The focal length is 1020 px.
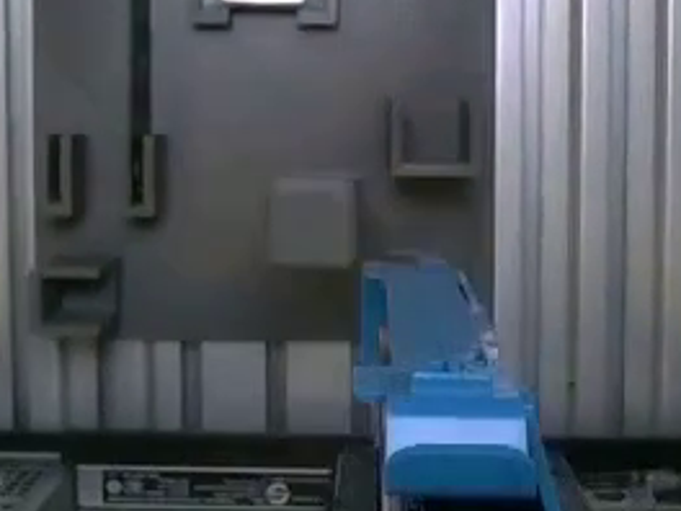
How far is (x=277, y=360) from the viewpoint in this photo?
480 mm

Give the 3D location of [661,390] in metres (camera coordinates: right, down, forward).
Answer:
(0.150, 0.063, 0.476)

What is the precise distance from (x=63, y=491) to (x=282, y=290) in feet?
0.417

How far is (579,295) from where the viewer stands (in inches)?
18.52

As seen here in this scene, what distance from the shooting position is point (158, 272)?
46.8cm

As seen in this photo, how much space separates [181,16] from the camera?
0.451 meters

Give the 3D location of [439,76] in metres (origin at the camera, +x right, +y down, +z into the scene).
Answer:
(0.045, -0.082, 0.455)

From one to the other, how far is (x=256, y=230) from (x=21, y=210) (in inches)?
4.23

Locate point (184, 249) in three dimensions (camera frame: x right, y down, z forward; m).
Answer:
(-0.071, -0.004, 0.467)

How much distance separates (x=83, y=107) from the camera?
45.5 centimetres

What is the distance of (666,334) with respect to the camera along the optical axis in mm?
471

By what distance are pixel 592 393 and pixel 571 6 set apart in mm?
179

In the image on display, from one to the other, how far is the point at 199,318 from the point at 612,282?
191 mm

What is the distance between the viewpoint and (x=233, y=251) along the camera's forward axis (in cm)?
46.7

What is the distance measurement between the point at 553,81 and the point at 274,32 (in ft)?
0.421

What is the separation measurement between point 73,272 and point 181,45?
11.2 cm

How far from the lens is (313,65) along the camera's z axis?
1.490ft

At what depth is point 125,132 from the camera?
45.4 cm
